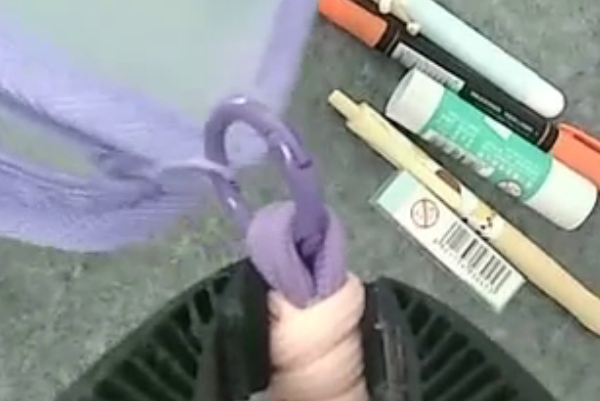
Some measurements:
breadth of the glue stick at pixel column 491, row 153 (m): 0.019
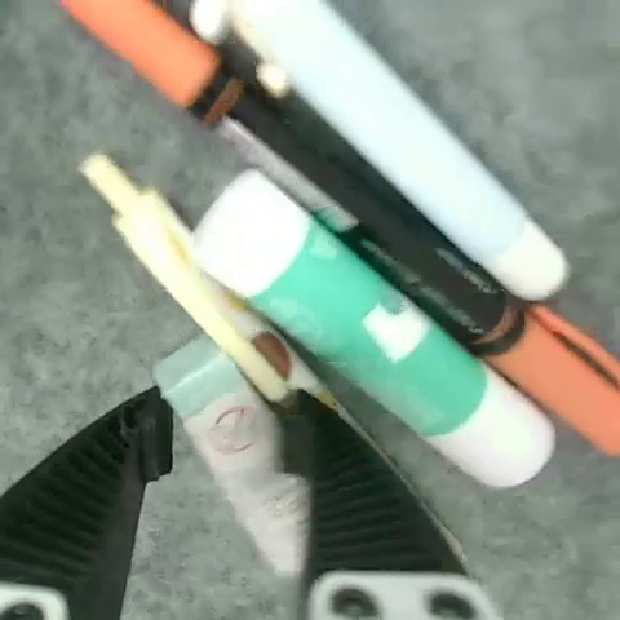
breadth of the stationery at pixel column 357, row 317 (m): 0.017
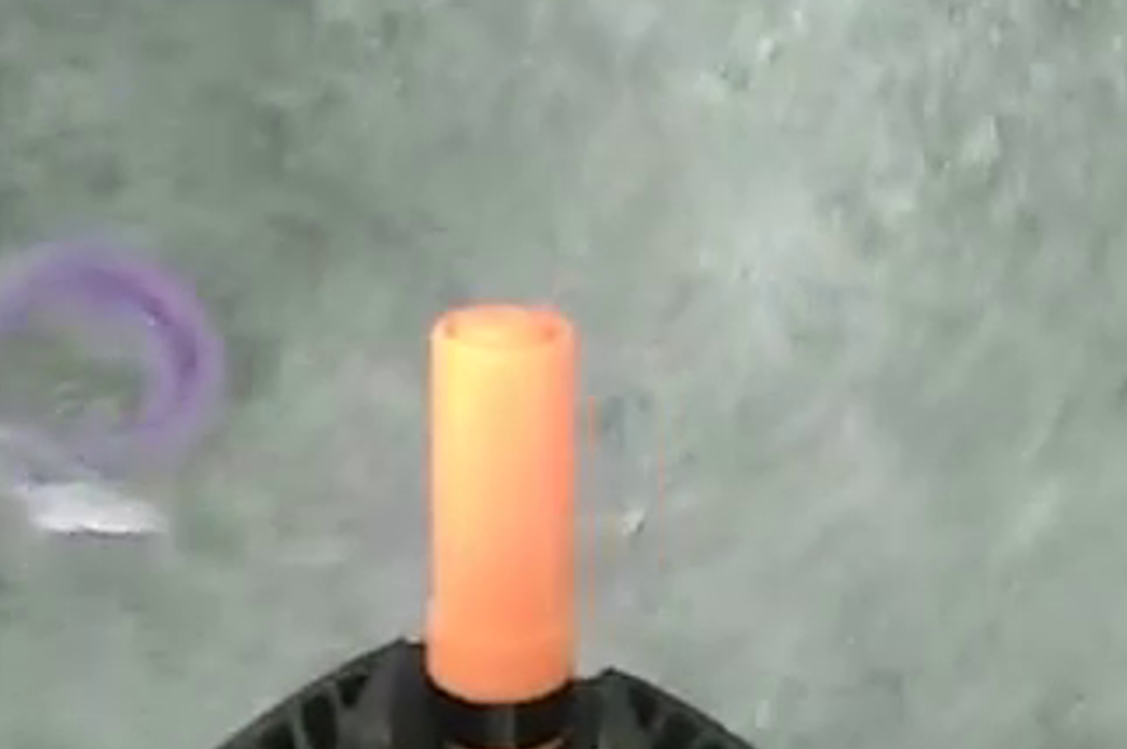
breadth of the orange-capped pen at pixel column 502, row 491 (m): 0.012
